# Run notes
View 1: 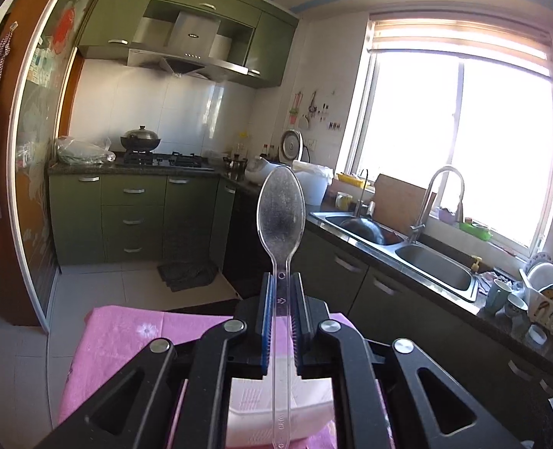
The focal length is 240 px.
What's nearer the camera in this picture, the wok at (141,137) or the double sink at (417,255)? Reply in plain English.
Closer: the double sink
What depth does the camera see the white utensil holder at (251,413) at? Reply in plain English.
0.5 feet.
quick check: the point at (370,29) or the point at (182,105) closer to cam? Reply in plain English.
The point at (370,29) is nearer.
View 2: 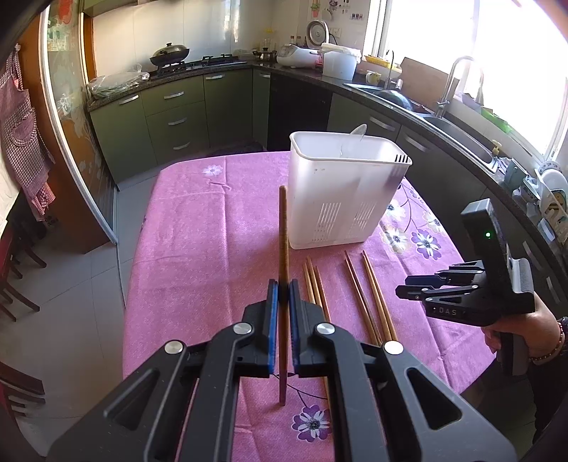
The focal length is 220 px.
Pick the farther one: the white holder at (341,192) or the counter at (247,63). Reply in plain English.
The counter, it's more distant.
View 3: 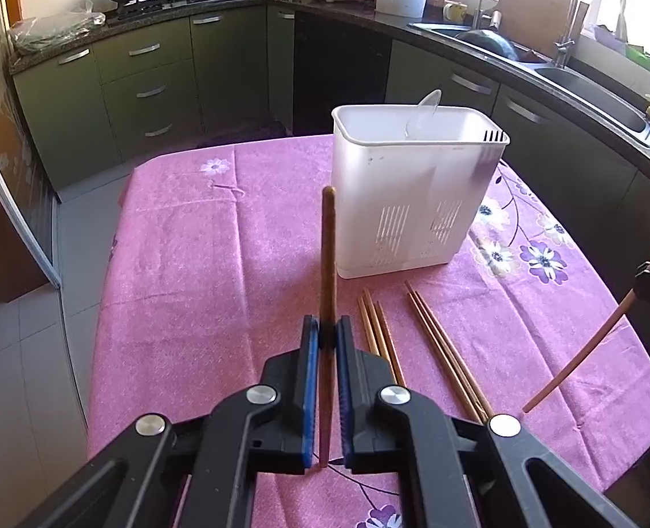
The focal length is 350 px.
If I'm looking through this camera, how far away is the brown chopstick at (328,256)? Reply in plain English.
It's about 0.4 feet away.
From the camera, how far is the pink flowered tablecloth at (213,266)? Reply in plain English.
Maybe 1.2 feet.
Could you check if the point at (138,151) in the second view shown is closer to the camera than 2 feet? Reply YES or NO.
NO
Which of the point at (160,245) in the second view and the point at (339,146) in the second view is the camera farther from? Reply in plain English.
the point at (160,245) in the second view
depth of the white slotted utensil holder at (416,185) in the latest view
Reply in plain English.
Roughly 0.9 feet.
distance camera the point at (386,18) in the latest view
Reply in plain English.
Close to 3.3 feet.
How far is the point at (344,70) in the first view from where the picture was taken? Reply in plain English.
About 4.7 feet from the camera.
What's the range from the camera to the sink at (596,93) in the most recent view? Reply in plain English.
Its depth is about 2.5 feet.
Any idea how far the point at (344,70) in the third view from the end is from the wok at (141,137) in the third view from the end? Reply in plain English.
Straight line: 5.1 feet.
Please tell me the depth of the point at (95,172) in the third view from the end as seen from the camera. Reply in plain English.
It's roughly 3.8 feet from the lens.
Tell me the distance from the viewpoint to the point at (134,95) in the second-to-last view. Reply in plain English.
The point at (134,95) in the second-to-last view sits about 3.3 feet away.
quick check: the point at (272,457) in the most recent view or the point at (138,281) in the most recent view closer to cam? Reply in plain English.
The point at (272,457) in the most recent view sits closer.
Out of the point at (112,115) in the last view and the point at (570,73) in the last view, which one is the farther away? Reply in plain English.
The point at (112,115) in the last view is the farther one.
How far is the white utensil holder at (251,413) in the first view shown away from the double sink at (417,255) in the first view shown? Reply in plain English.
roughly 3.6 feet
